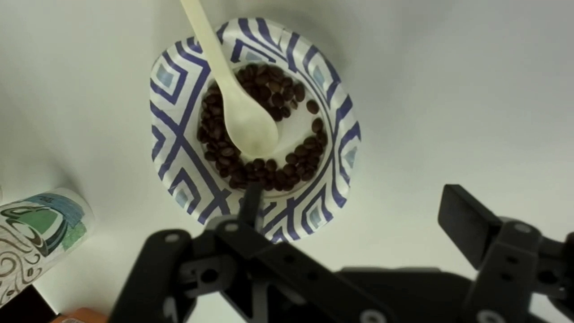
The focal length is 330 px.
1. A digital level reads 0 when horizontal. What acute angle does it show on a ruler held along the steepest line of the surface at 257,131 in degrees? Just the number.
27
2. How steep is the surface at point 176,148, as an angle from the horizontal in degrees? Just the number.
65
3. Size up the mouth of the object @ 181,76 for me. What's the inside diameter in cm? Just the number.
13
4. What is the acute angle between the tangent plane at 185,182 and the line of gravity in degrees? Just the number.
28
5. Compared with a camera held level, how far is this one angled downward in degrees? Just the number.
63
